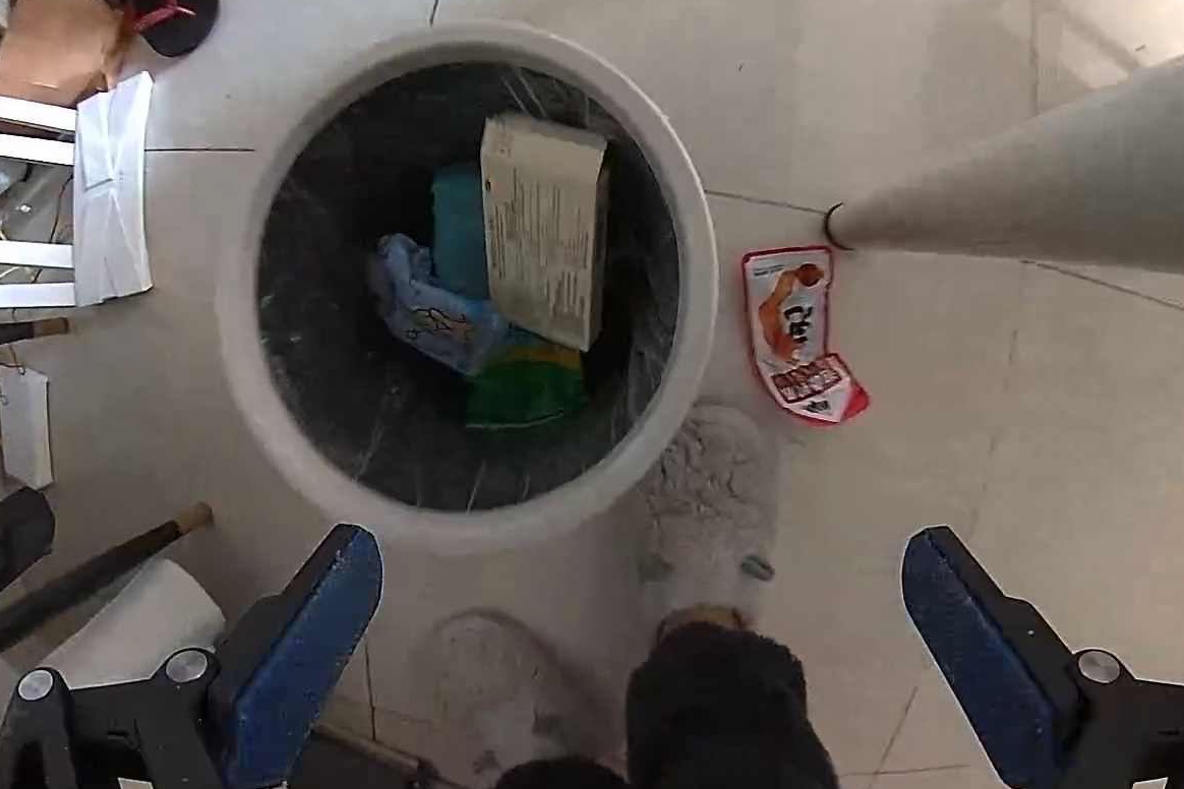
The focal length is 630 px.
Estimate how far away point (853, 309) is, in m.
0.523
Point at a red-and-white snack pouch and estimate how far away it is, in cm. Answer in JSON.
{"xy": [798, 331], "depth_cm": 53.2}
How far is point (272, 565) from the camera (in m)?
0.589
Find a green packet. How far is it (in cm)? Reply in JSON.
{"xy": [524, 387], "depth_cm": 42.7}
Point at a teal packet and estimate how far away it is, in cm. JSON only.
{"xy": [457, 230], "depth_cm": 39.8}
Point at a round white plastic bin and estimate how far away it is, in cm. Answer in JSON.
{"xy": [706, 272], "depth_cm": 27.5}
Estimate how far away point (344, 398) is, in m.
0.339
